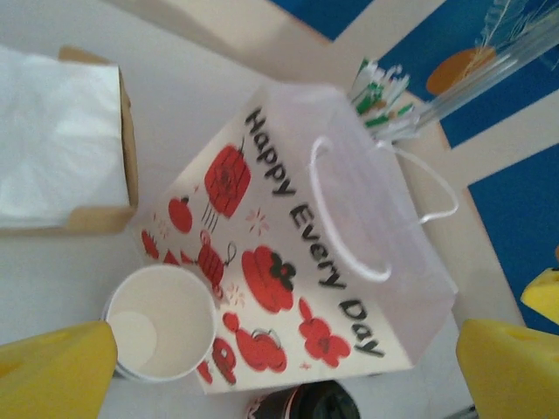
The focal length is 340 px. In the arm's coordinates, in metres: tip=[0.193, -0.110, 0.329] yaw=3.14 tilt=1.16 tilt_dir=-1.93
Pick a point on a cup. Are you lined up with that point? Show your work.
Cup: at (160, 313)
Where the gripper would land if lowered straight down: (64, 405)
Error right in the image ≈ 0.054 m
Error up in the image ≈ 0.081 m
Image right, in the arm's axes = (cos(yaw), sin(yaw)) = (cos(3.14), sin(3.14)) = (-1.000, 0.002)
Image up, in the arm's axes = (-sin(yaw), cos(yaw)) = (-0.002, -1.000)
Move = error right × image right + error up × image up = 0.054 × (-1.000, 0.002) + 0.081 × (-0.002, -1.000) = (-0.054, -0.081) m
New position = tip + move = (0.193, -0.110) + (-0.054, -0.081) = (0.139, -0.191) m
Length of the move = √((-0.054)² + (-0.081)²) = 0.097 m
Lined up (within 0.02 m)? 0.097 ≥ 0.02, so no
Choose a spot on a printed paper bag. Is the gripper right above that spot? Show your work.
Printed paper bag: at (292, 214)
Where the gripper would land if lowered straight down: (64, 405)
Error right in the image ≈ 0.067 m
Error up in the image ≈ 0.104 m
Image right, in the arm's axes = (cos(yaw), sin(yaw)) = (cos(3.14), sin(3.14)) = (-1.000, 0.002)
Image up, in the arm's axes = (-sin(yaw), cos(yaw)) = (-0.002, -1.000)
Move = error right × image right + error up × image up = 0.067 × (-1.000, 0.002) + 0.104 × (-0.002, -1.000) = (-0.067, -0.104) m
New position = tip + move = (0.193, -0.110) + (-0.067, -0.104) = (0.126, -0.214) m
Length of the move = √((-0.067)² + (-0.104)²) = 0.124 m
Lined up (within 0.02 m)? 0.124 ≥ 0.02, so no
